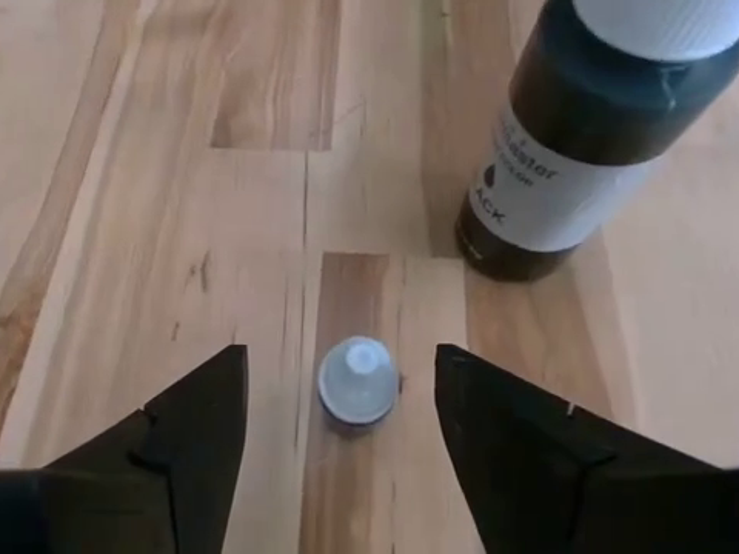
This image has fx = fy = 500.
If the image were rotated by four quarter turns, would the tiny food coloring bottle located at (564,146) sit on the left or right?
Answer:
Right
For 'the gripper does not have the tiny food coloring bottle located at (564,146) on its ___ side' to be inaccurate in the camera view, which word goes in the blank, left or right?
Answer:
Right
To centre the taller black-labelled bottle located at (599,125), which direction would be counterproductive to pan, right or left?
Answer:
Left
